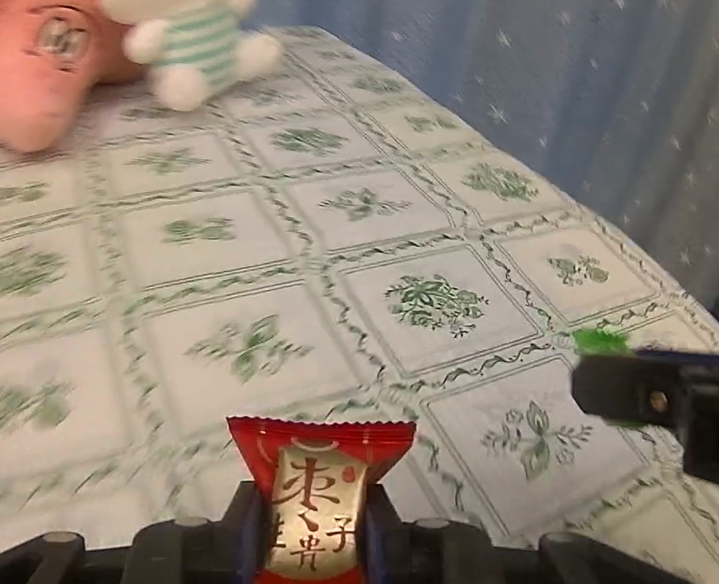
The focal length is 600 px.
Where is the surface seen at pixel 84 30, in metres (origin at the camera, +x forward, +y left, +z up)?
(0.400, 0.207, 0.208)

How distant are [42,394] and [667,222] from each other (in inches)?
43.00

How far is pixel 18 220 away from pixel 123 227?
2.76 inches

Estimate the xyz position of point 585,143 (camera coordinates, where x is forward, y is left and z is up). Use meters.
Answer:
(0.935, -0.377, 0.251)

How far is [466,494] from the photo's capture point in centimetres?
22.5

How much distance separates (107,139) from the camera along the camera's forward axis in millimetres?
397

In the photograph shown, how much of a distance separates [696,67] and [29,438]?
105.1cm

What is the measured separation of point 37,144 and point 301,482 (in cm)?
34.1

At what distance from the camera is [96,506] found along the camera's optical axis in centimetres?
19.7

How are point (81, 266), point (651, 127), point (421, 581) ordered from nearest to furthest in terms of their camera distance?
1. point (421, 581)
2. point (81, 266)
3. point (651, 127)

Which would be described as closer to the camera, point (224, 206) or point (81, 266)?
point (81, 266)

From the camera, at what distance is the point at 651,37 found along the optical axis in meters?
0.810

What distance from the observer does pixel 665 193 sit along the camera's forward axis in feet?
3.312

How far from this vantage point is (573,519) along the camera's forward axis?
0.221 metres

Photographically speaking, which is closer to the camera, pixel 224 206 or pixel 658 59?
pixel 224 206

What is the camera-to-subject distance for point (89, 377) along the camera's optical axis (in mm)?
241

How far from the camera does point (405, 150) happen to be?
1.391 feet

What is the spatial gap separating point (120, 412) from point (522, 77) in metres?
0.744

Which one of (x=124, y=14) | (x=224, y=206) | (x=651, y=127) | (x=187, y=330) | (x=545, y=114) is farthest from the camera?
(x=651, y=127)

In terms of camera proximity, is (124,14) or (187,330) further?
(124,14)

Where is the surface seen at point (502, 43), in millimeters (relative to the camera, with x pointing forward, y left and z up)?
(768, -200, 344)

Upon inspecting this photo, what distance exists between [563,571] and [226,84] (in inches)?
17.67

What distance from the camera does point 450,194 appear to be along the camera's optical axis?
38.6 cm
